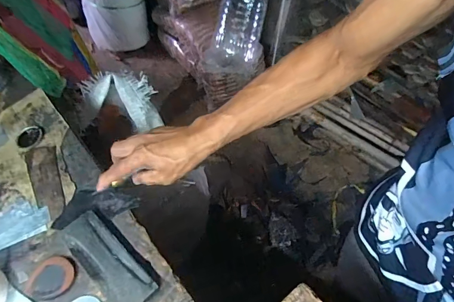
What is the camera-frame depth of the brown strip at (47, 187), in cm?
54.7
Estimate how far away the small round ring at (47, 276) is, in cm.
44.5
